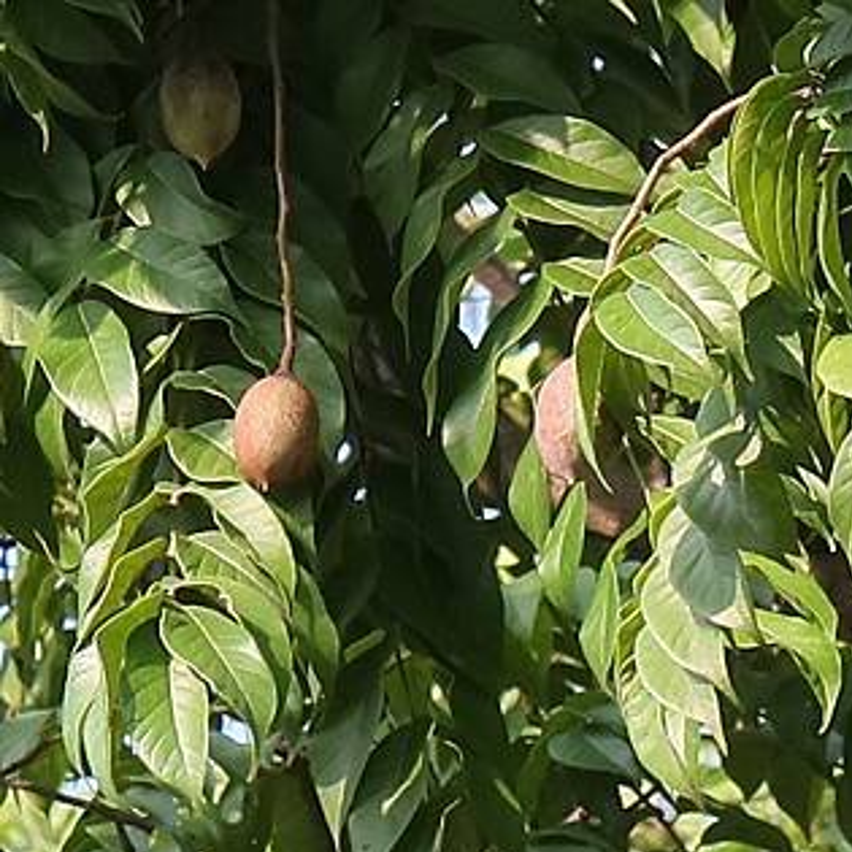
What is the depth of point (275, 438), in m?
5.17
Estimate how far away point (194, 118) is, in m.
5.33
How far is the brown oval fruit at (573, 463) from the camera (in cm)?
519.2
